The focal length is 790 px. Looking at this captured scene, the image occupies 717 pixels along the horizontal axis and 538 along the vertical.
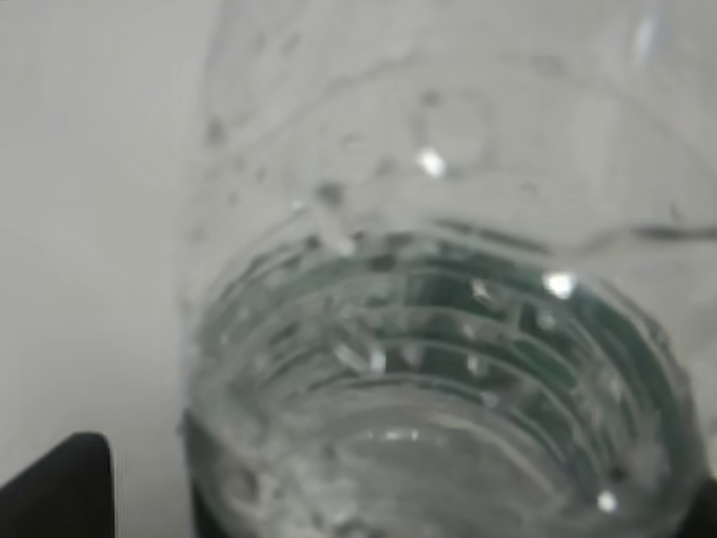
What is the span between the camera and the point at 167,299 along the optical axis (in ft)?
0.729

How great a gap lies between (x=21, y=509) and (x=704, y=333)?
19.7 centimetres

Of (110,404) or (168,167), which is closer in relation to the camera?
(110,404)

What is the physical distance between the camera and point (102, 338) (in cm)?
20.8

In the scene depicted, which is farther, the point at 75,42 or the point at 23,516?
the point at 75,42

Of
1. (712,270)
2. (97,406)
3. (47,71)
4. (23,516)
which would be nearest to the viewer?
(23,516)

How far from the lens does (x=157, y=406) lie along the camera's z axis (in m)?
0.192

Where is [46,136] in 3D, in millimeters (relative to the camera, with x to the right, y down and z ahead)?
(-112, -48, 287)

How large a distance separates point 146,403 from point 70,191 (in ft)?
0.326

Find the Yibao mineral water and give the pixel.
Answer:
[473, 391]

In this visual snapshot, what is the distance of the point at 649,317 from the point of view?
233 millimetres

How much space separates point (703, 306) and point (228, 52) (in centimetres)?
22.0

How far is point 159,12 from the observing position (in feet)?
1.275

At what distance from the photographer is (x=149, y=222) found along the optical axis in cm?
25.1

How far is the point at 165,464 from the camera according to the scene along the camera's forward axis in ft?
0.584

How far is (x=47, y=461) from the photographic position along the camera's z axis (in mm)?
106

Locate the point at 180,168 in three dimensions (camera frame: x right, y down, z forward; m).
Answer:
(-0.062, -0.035, 0.277)

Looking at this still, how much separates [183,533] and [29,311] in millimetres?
84
